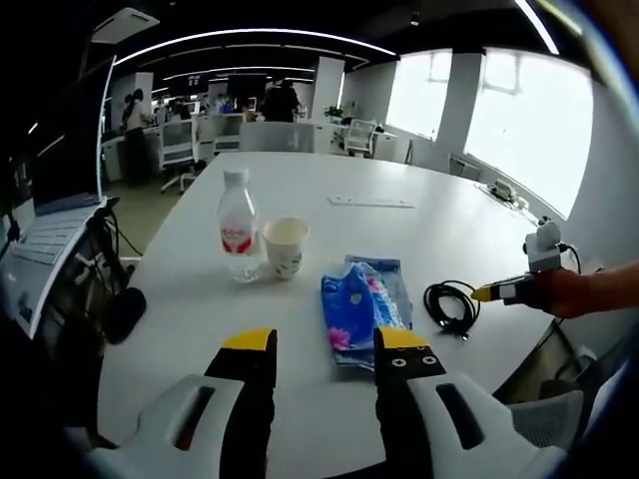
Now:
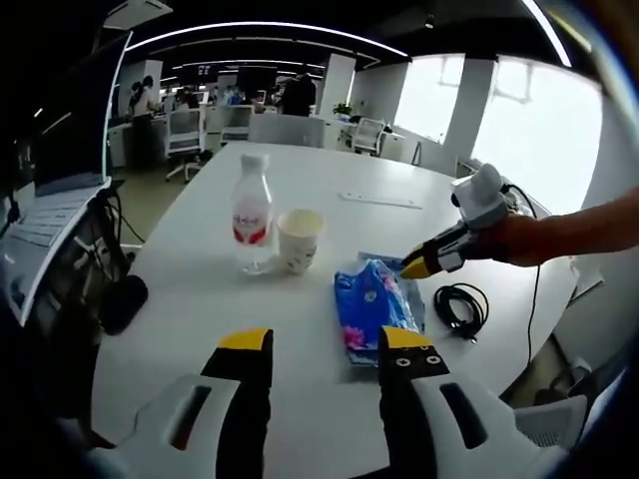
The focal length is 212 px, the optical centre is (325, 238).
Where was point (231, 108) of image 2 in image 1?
[223, 116]
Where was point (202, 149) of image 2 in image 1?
[196, 159]
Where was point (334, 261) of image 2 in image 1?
[321, 266]
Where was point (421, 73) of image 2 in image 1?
[410, 71]
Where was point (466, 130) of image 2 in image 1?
[458, 125]
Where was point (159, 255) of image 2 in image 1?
[156, 268]
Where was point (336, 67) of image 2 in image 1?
[326, 69]
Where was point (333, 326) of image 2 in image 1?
[321, 329]
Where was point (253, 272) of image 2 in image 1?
[243, 280]
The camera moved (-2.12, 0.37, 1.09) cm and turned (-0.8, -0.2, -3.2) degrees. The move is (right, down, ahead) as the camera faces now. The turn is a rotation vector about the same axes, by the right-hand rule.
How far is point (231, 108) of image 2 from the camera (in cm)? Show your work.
Match in image 1: (223, 116)
Lens distortion: too large to triangulate
Estimated depth ≈ 205.9 cm
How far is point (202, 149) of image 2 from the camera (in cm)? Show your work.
Match in image 1: (196, 159)
Lens distortion: too large to triangulate
Estimated depth ≈ 196.0 cm
